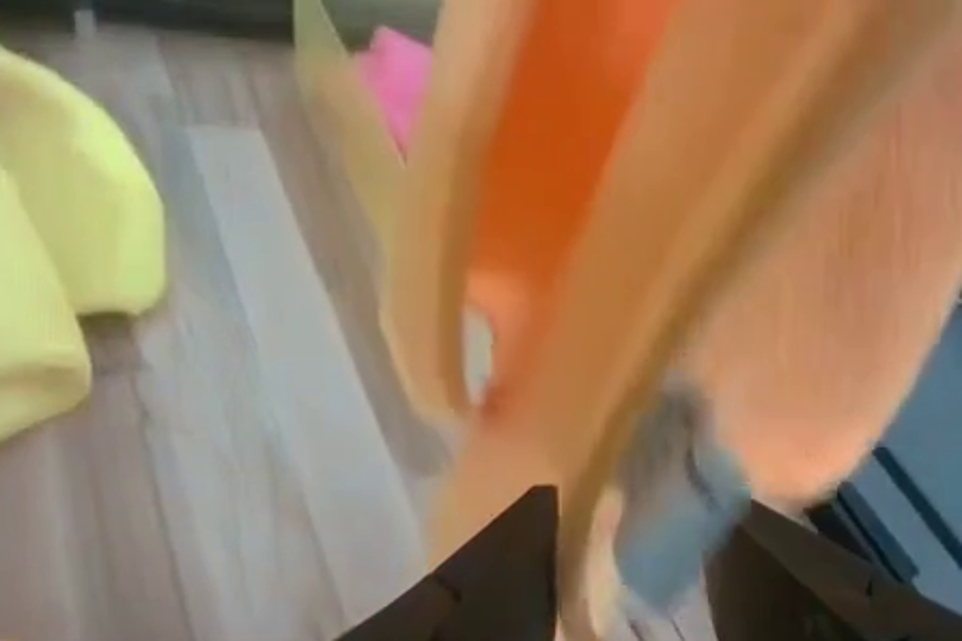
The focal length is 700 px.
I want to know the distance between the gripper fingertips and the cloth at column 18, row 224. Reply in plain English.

Right now, the cloth at column 18, row 224 is 14 inches from the gripper tips.

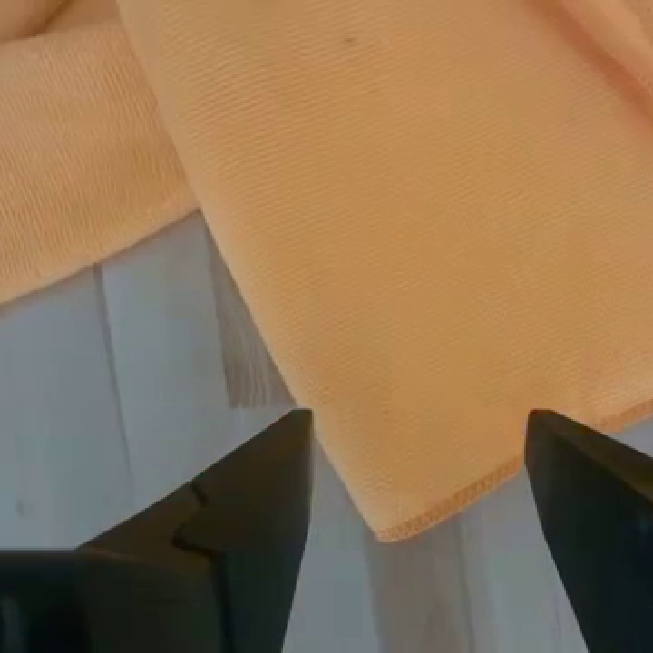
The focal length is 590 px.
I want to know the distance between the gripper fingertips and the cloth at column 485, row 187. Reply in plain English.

Right now, the cloth at column 485, row 187 is 4 inches from the gripper tips.

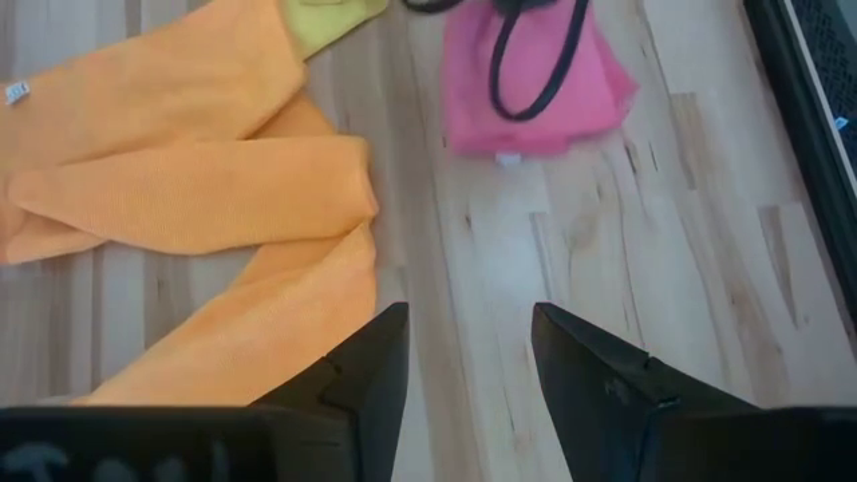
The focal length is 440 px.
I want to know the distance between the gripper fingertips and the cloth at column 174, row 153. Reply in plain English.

Right now, the cloth at column 174, row 153 is 14 inches from the gripper tips.

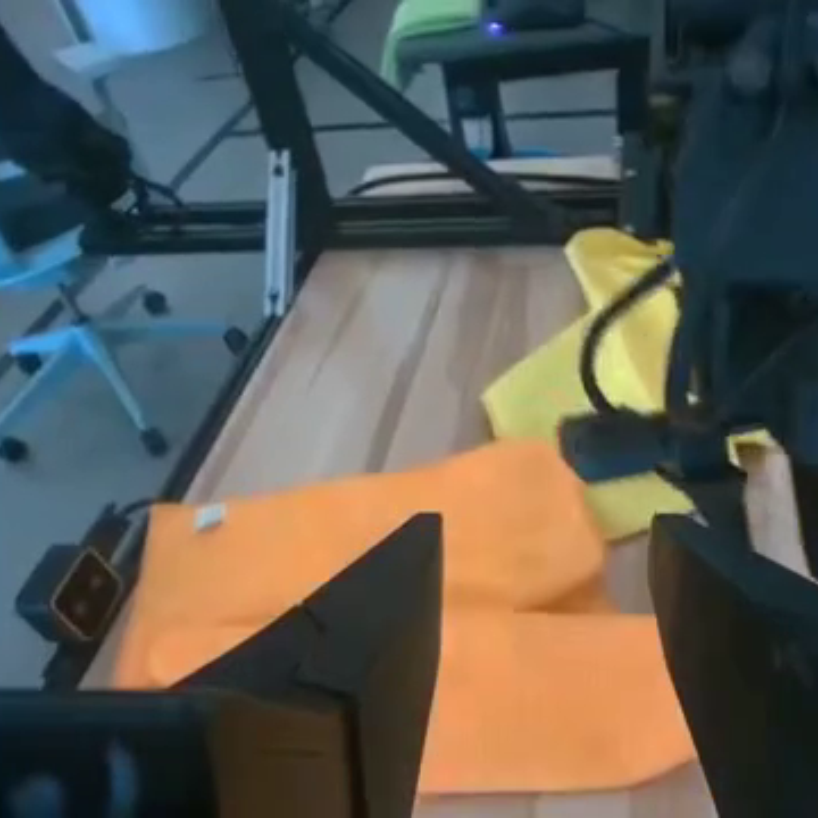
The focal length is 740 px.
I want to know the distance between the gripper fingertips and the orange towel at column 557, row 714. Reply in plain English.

Right now, the orange towel at column 557, row 714 is 11 inches from the gripper tips.

